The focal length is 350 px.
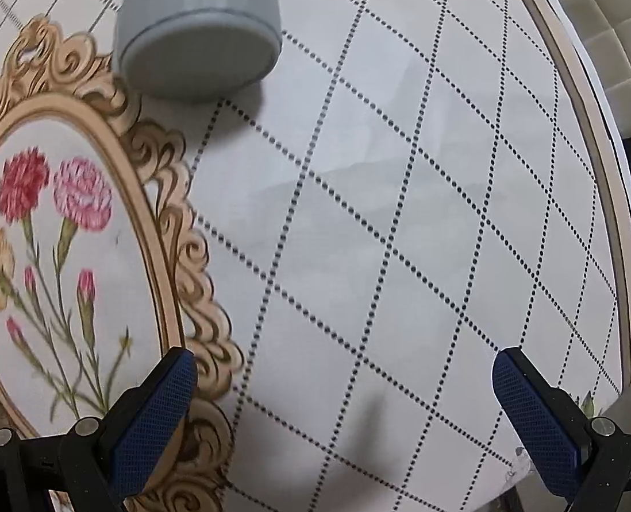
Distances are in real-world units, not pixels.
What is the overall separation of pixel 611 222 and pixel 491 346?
0.169 m

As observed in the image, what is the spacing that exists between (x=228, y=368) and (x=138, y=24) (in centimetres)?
16.9

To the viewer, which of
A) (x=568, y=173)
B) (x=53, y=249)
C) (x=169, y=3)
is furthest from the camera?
(x=568, y=173)

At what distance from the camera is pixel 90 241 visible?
168 millimetres

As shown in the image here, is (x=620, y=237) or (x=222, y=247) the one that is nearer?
(x=222, y=247)

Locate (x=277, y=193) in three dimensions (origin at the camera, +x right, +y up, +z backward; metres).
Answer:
(-0.020, 0.033, -0.184)

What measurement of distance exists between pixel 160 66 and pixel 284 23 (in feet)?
0.318

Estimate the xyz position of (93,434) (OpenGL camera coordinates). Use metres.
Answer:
(-0.055, -0.043, -0.066)

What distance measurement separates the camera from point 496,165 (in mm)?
206

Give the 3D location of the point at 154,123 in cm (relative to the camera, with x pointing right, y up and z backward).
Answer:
(-9.1, 7.3, -17.4)

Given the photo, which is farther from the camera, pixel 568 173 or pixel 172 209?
pixel 568 173

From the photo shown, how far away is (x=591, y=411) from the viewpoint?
0.724ft

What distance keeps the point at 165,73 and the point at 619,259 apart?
0.362 m

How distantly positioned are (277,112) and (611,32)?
86.2cm

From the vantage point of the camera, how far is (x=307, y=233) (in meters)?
0.186

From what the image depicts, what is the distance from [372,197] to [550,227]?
13.9 centimetres

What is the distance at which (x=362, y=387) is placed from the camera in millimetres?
189

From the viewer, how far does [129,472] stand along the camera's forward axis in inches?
2.58

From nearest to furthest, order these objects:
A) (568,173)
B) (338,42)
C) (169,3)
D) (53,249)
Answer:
(169,3), (53,249), (338,42), (568,173)

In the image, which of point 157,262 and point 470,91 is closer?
point 157,262

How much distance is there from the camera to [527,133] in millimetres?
212

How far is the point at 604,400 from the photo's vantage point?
22.5 centimetres

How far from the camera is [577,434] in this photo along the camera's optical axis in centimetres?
5.8
